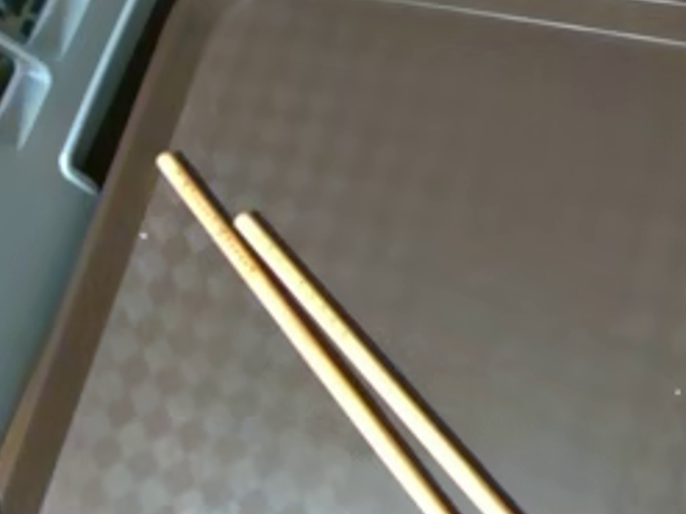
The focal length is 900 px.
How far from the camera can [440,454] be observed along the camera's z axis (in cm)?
33.7

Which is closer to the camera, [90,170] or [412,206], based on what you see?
[412,206]

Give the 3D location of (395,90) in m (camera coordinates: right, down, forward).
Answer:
(0.023, -0.070, 0.375)

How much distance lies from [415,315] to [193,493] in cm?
11.2

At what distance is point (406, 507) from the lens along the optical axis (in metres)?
0.337

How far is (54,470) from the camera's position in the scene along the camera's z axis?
388 millimetres

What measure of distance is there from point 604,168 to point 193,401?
18.8 centimetres

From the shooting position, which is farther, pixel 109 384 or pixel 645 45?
pixel 109 384

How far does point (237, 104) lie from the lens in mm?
399

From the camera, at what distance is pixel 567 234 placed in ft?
1.109

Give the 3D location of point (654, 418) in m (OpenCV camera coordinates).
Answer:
(0.110, 0.057, 0.313)

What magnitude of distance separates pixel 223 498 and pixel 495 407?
0.112 meters

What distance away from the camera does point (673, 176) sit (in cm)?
32.9

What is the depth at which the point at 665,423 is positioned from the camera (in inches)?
12.28

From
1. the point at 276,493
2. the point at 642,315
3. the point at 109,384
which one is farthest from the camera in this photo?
the point at 109,384

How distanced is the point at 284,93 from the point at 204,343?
0.111 meters

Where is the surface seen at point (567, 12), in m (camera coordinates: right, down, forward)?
(0.092, -0.100, 0.355)

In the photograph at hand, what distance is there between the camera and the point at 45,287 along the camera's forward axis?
0.397 metres

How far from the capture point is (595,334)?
1.072 ft

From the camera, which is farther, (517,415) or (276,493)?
(276,493)

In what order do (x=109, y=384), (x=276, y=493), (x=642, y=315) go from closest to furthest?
(x=642, y=315) → (x=276, y=493) → (x=109, y=384)

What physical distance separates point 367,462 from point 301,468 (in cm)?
2.7

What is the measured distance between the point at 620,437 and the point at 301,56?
20.6 cm
